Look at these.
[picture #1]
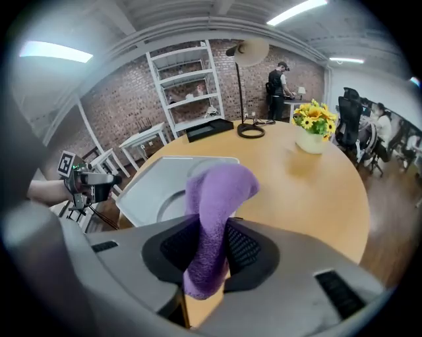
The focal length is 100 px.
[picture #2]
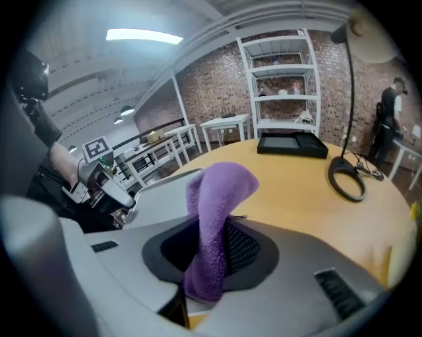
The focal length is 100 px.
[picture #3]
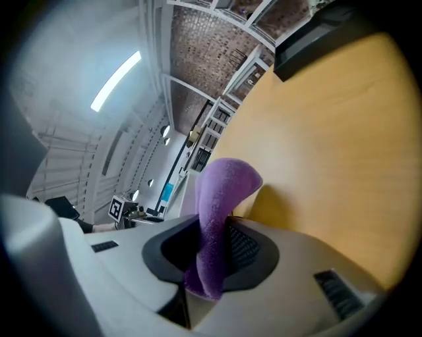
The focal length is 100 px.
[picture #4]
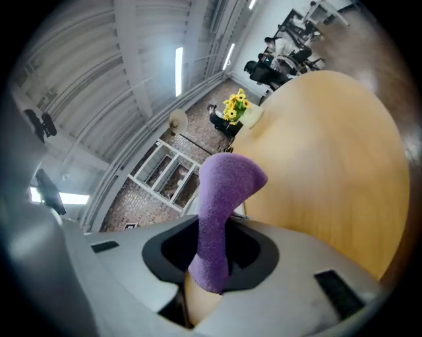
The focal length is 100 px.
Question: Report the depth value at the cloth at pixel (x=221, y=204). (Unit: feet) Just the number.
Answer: 0.3

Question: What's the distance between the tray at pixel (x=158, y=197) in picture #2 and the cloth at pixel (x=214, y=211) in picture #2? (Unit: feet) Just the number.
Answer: 0.6

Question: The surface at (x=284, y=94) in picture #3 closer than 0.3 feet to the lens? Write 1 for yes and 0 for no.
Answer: 0

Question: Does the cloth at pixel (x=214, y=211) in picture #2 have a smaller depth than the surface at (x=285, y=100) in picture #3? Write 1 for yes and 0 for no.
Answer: 1

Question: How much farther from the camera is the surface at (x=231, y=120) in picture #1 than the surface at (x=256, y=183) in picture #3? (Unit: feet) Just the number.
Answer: 7.7

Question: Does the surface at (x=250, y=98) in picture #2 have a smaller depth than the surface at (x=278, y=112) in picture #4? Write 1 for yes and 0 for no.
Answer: 0

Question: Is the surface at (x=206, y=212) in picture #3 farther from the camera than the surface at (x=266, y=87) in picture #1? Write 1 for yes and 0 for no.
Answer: 0

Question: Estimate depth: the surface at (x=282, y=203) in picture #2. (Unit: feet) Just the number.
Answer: 0.7

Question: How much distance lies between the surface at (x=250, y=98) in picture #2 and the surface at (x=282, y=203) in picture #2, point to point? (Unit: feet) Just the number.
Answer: 7.6

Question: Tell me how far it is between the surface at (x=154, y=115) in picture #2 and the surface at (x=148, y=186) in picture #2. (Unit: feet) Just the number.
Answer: 17.0

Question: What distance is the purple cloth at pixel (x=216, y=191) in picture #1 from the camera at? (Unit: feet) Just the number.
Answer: 0.3

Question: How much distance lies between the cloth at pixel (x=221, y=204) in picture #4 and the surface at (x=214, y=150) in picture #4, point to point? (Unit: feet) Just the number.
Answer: 9.7

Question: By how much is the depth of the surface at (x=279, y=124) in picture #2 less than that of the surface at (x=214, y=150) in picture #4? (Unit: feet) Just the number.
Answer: 5.5

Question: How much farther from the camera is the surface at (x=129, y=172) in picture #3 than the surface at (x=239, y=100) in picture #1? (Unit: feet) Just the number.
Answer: 5.5

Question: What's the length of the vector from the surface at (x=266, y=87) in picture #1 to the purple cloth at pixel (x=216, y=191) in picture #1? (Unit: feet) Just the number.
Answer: 9.1

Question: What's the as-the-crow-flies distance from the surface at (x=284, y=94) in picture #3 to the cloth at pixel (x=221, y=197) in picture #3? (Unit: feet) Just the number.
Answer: 0.7

